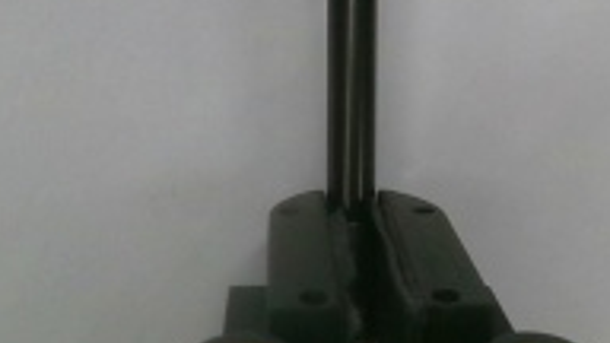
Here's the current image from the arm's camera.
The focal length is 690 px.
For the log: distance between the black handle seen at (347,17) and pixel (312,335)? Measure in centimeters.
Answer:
5.5
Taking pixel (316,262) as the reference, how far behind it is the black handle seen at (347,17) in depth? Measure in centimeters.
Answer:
2.6
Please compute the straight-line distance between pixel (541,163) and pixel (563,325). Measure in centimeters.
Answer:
2.9
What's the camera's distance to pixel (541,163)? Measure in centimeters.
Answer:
12.6
